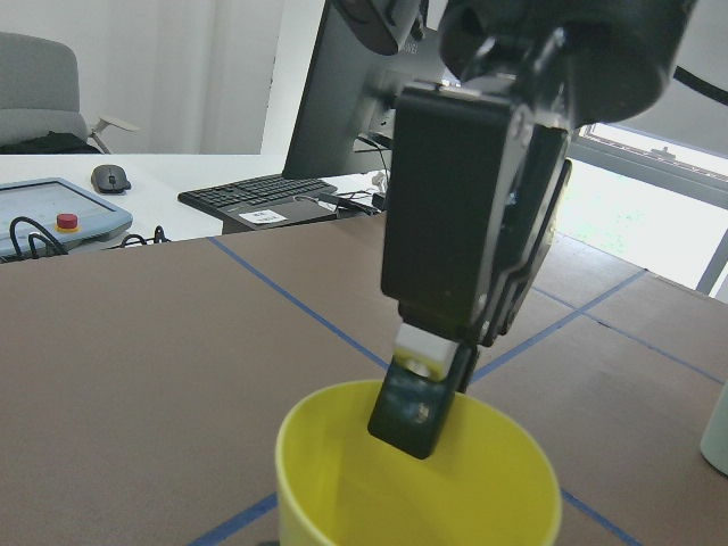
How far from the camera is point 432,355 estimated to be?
188 mm

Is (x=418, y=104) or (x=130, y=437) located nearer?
(x=418, y=104)

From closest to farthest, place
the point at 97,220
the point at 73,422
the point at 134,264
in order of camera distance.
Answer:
1. the point at 73,422
2. the point at 134,264
3. the point at 97,220

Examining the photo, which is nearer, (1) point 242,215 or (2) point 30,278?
(2) point 30,278

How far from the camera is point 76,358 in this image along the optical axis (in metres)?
0.45

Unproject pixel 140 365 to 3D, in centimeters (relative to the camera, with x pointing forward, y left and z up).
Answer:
(46.0, 19.5, -7.9)

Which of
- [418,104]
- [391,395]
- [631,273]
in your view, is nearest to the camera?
[418,104]

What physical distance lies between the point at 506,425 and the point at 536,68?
0.375 ft

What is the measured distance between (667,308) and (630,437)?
46.2cm

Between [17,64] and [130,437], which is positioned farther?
[17,64]

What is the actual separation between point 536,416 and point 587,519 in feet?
0.40

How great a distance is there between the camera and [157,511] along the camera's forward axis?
1.108ft

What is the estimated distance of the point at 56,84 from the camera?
6.203 feet

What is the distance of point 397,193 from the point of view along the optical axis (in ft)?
0.53

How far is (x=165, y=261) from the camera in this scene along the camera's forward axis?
25.15 inches

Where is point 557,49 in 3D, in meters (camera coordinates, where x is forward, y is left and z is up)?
(0.171, -0.063, 0.073)

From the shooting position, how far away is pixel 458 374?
0.19 m

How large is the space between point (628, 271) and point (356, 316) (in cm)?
68.7

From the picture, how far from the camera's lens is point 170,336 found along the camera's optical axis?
0.51 meters

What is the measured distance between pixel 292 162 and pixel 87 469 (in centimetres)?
66.6

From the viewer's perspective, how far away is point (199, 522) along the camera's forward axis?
337mm

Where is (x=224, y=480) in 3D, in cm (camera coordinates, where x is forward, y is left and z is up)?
(37.2, 9.8, -14.5)

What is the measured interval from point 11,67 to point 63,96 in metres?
0.19
